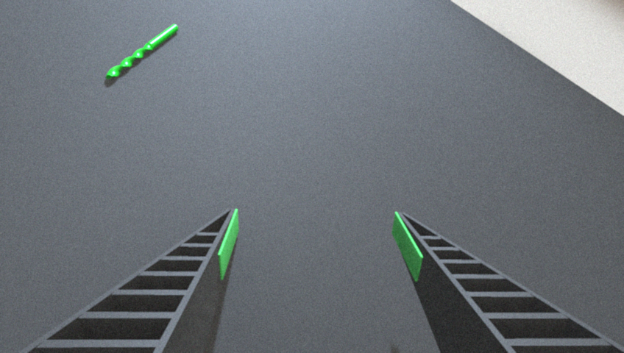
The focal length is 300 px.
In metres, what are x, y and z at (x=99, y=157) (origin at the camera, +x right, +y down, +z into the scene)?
(-0.093, -0.009, 0.132)

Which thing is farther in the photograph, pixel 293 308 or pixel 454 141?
pixel 454 141

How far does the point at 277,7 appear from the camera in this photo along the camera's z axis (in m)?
0.30

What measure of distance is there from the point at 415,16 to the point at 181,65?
0.43 m

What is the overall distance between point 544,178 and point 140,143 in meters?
0.37

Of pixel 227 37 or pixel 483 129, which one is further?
pixel 483 129

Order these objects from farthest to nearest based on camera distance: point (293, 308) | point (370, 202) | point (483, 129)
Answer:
point (483, 129)
point (370, 202)
point (293, 308)

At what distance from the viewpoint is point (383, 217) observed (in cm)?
18.3

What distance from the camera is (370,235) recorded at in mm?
170

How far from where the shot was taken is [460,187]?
23.9cm

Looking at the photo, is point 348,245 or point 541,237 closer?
point 348,245

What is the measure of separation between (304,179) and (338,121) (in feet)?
0.23

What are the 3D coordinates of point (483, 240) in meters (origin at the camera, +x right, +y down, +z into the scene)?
(0.119, 0.044, 0.211)

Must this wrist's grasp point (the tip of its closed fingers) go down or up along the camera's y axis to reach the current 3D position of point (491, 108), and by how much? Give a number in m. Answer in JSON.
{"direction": "up", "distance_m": 0.106}

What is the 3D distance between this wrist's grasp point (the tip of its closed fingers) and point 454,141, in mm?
203

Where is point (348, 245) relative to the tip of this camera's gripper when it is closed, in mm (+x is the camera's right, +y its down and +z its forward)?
(17, 16, 23)

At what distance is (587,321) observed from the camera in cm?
20.5

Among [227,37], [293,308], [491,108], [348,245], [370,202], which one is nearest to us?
[293,308]

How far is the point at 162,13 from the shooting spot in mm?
213

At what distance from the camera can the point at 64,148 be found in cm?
12.8

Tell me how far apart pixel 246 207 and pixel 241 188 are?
0.01 metres

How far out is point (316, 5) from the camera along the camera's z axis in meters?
0.34

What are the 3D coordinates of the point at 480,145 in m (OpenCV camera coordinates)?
(0.167, -0.030, 0.300)

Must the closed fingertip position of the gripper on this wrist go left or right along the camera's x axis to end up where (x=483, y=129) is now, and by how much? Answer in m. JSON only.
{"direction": "right", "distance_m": 0.185}

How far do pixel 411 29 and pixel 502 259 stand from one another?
35.8 centimetres

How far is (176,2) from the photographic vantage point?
228 millimetres

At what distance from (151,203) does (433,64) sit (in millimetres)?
374
